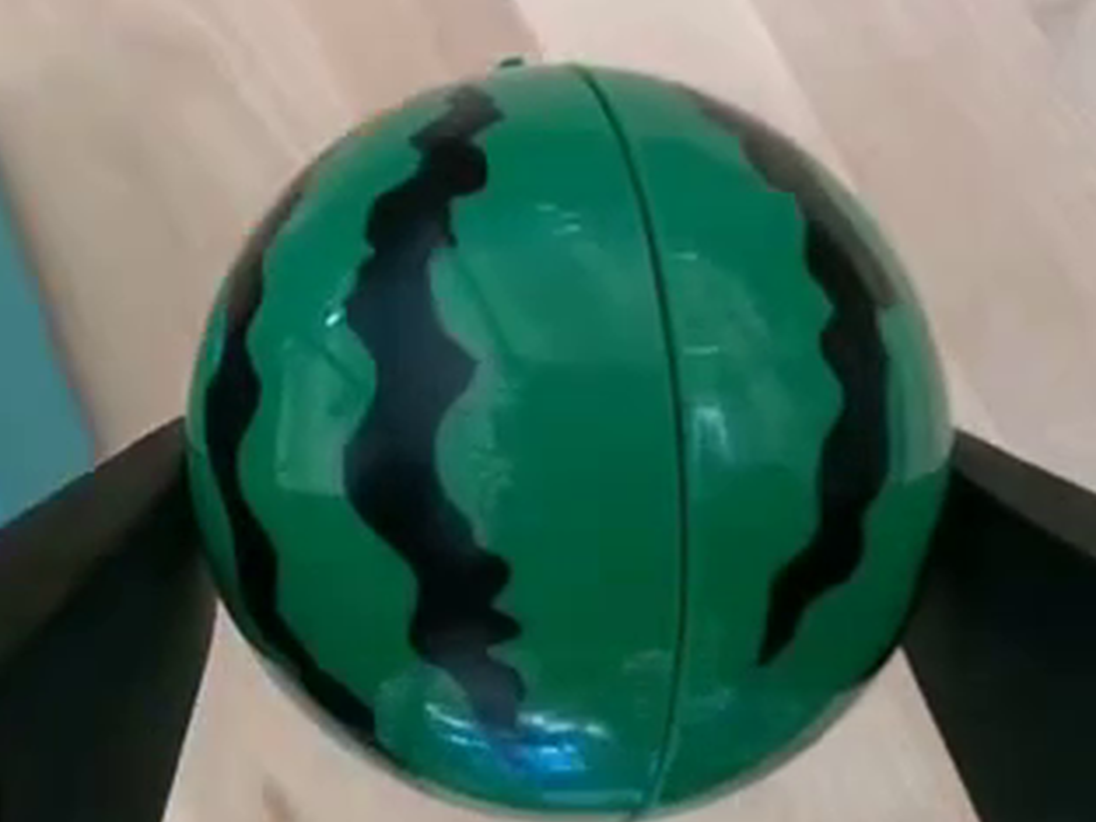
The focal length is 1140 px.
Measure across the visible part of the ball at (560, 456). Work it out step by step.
Physical size ≈ 5.0 cm
Edge pixels: (453, 794), (678, 87)
Size in the image = √((678 − 453)² + (794 − 87)²) = 742 px
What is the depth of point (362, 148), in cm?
8.0
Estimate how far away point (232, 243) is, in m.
0.29
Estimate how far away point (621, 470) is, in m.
0.07
